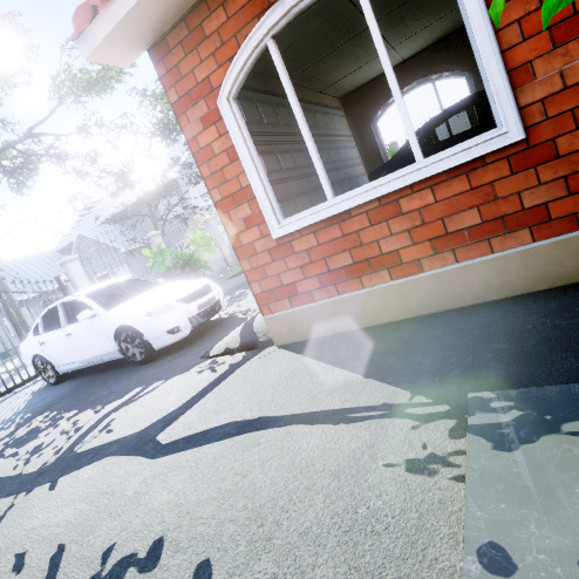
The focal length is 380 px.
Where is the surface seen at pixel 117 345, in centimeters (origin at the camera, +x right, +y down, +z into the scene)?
(-272, 88, 576)

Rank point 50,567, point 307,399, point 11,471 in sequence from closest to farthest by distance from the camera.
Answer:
point 50,567, point 307,399, point 11,471

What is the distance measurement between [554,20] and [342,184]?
178 inches

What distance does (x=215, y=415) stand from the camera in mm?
2893

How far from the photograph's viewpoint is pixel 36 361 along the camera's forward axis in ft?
22.7

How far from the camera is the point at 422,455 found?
1.69m

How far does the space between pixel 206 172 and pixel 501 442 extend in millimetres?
3171

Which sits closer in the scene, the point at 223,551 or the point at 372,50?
the point at 223,551

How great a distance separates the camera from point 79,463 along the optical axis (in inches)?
119

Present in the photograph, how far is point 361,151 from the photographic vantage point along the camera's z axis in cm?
859

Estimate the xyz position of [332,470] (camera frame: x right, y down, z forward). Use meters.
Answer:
(0.20, 0.86, 1.81)

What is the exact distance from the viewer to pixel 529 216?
105 inches

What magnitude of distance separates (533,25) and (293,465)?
291 cm

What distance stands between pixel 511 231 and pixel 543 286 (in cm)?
45

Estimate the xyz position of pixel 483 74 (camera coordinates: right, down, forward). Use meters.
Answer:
(1.25, -1.40, 2.52)

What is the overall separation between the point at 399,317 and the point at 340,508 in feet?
6.49

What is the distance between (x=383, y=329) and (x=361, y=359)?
0.49m

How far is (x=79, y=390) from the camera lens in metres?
5.66

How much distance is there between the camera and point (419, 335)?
286cm

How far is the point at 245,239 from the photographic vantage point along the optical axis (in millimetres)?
3662

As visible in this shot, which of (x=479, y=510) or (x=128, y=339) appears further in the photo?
(x=128, y=339)

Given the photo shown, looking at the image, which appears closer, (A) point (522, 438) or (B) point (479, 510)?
(B) point (479, 510)

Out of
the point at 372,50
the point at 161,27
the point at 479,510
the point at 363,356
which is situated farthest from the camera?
the point at 372,50
